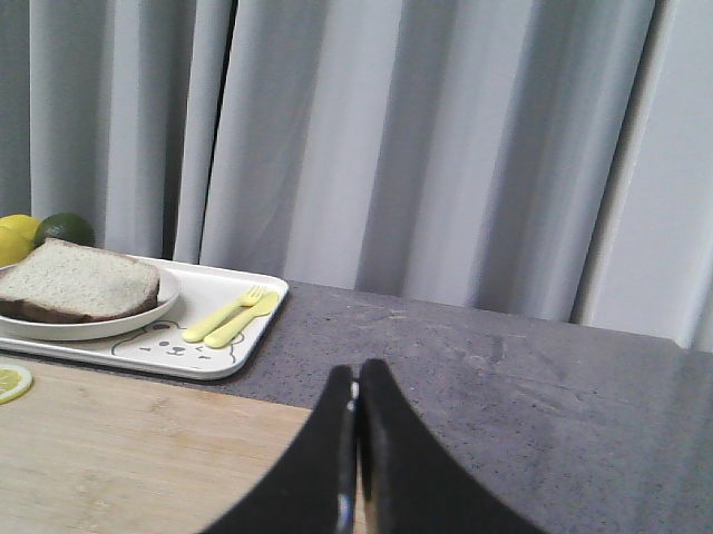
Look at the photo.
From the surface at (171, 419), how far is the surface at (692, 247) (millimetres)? 642 mm.
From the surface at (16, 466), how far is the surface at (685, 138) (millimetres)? 732 mm.
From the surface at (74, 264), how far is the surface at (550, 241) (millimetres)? 579 mm.
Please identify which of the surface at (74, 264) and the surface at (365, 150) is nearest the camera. The surface at (74, 264).
